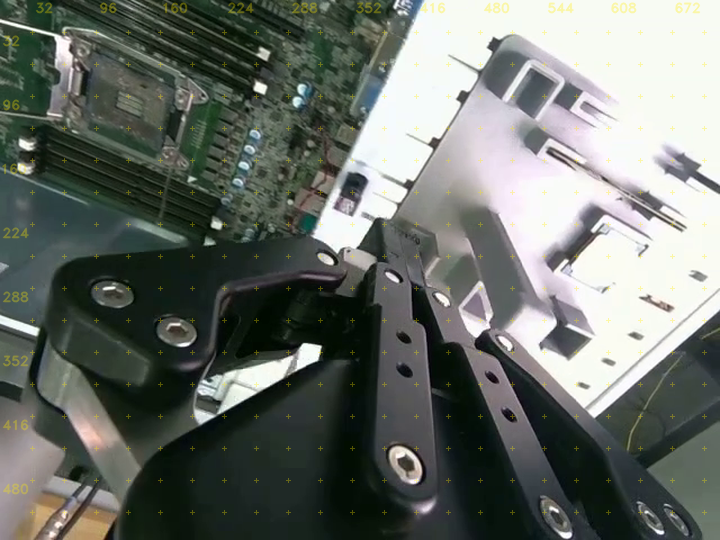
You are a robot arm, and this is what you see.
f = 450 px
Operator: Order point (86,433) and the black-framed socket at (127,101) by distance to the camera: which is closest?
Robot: point (86,433)
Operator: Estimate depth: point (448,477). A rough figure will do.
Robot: about 7 cm
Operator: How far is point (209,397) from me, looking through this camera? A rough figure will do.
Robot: about 27 cm
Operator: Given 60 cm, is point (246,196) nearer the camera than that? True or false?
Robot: true
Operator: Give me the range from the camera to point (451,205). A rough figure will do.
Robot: about 37 cm
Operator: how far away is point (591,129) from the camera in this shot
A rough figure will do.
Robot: about 34 cm
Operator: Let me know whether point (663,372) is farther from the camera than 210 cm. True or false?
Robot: false
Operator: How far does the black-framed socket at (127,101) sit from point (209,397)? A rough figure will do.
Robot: about 22 cm
